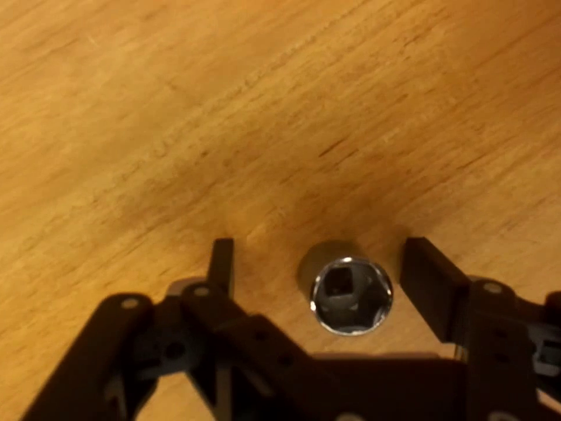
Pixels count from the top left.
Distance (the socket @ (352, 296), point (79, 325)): 10.1 cm
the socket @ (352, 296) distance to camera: 14.8 cm
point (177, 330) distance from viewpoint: 11.0 cm
